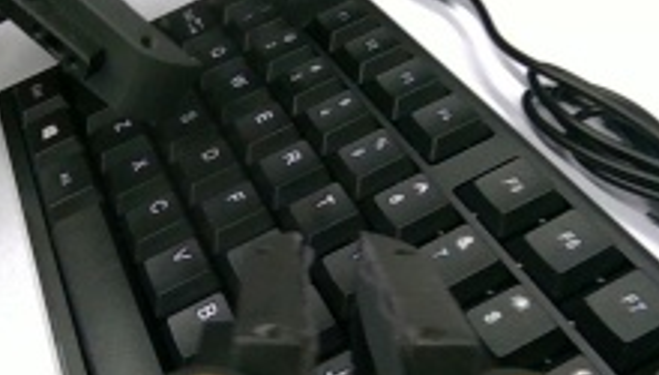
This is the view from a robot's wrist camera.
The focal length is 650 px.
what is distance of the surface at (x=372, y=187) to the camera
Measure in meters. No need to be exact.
0.17
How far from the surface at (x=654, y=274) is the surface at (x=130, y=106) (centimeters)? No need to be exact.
12
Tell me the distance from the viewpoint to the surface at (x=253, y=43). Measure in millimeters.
212
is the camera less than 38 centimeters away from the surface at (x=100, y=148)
yes
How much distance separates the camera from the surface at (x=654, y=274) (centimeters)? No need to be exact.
14
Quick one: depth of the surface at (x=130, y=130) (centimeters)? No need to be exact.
19
